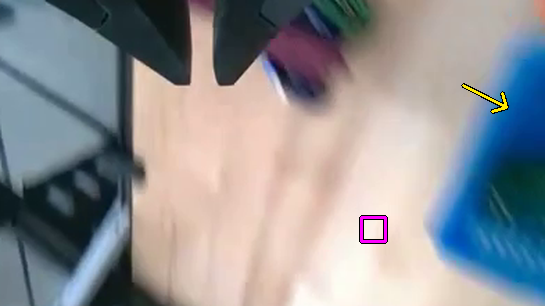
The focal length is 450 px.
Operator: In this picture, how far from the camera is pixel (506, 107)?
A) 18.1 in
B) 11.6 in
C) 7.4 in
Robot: C)
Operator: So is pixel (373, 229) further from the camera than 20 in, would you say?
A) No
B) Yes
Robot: A)
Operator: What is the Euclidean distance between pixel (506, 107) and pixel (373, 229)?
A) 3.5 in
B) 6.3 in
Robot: B)
